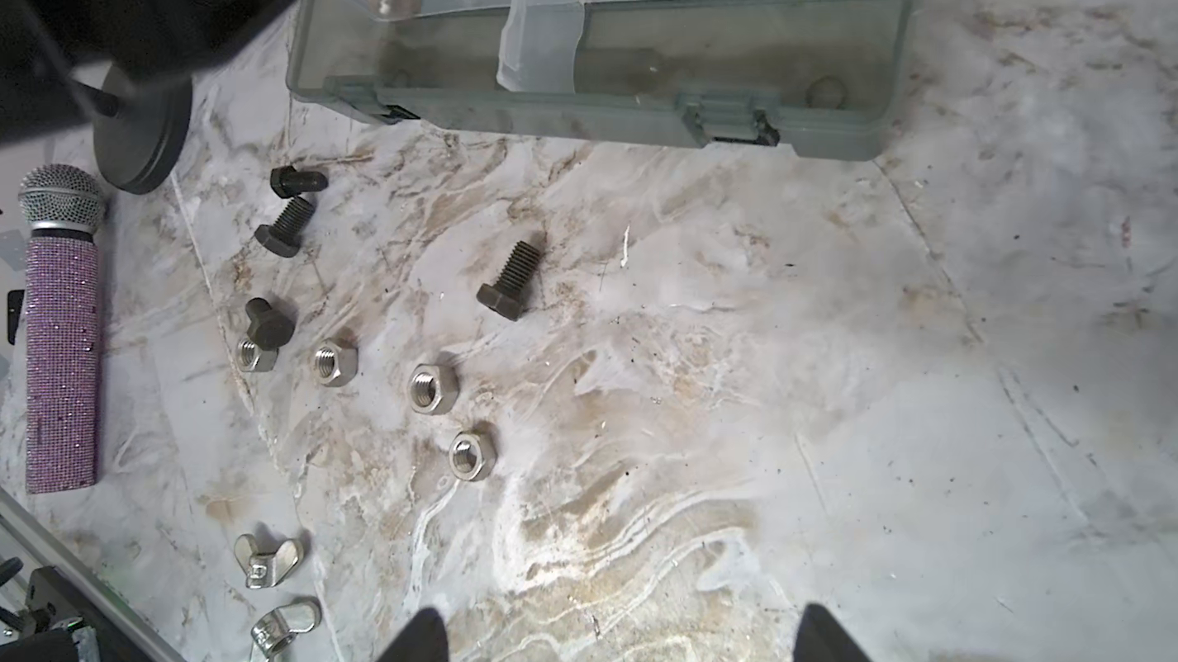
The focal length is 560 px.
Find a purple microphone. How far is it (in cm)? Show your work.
Position in the image: (63, 197)
Edges: (61, 165), (68, 488)
Size in pixels = √((68 - 61)² + (488 - 165)²) = 323 px
True size ≈ 23.3 cm
Depth = focal length · true size / size in pixels = 560 · 23.3 / 323 = 40.4 cm
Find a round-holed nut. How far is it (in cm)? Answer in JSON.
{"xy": [431, 387], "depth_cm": 29.6}
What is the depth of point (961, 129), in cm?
20.0
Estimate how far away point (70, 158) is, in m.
0.506
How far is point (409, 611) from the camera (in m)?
0.292
